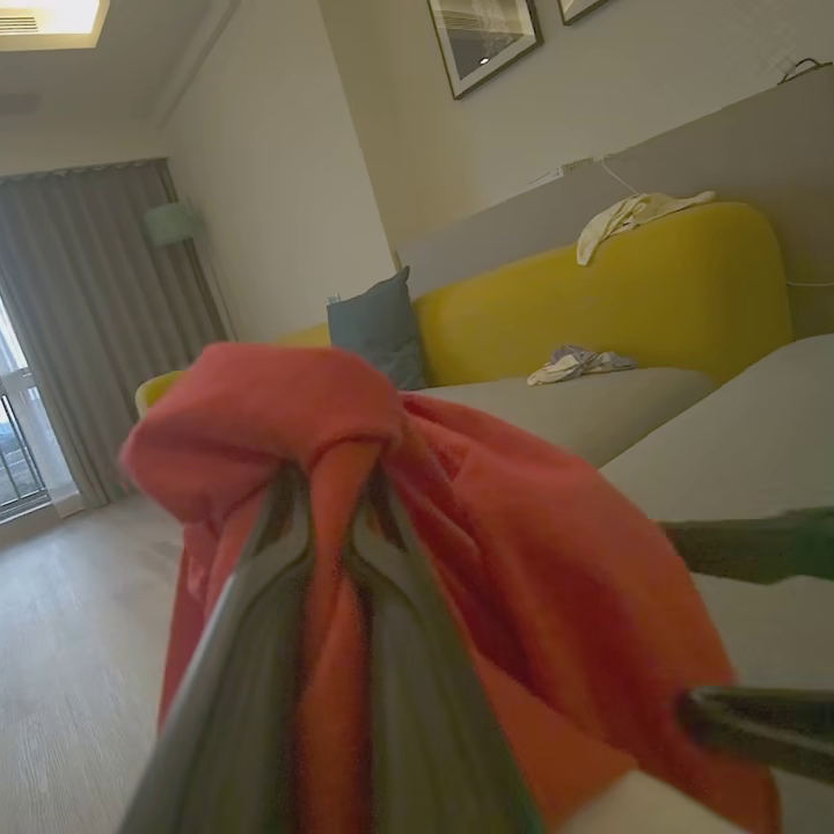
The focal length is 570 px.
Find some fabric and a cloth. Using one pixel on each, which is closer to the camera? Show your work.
Fabric: at (105, 297), depth ≈ 353.7 cm
Cloth: at (636, 210), depth ≈ 139.9 cm
Comparison: 139.9 < 353.7
Closer to the camera: cloth
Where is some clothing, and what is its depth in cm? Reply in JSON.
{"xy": [575, 360], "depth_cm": 136.0}
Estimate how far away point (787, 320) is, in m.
1.211
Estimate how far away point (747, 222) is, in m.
1.192
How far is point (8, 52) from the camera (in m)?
2.761
